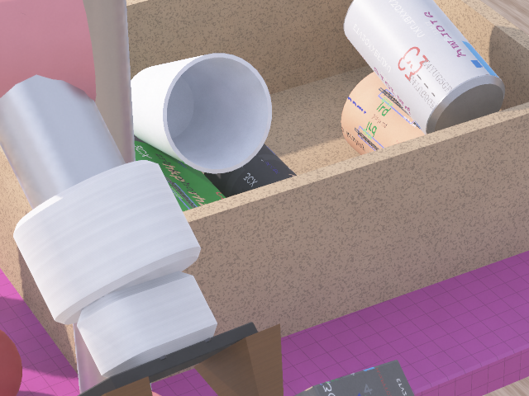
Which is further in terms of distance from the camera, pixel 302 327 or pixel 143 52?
pixel 143 52

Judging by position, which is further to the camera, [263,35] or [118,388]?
[263,35]

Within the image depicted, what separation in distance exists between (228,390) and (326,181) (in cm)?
44.5

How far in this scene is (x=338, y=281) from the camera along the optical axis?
132.8cm

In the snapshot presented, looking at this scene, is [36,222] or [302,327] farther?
[302,327]

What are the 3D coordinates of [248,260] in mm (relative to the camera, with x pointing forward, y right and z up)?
(1278, -11, -41)

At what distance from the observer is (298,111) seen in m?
1.570

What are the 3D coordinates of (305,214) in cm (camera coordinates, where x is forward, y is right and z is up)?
(128.3, 2.7, -1.1)

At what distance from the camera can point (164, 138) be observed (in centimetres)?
131.1

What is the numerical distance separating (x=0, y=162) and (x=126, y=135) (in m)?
0.274

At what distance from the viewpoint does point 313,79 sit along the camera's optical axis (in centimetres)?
160.9

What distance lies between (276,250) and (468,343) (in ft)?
0.492

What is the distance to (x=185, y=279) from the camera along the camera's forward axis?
0.827 meters

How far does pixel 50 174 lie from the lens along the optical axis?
0.805 metres

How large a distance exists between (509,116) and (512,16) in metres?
1.779

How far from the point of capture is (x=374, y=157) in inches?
50.95

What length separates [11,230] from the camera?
1346 mm

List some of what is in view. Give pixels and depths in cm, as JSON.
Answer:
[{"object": "can", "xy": [424, 61], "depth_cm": 135.3}]
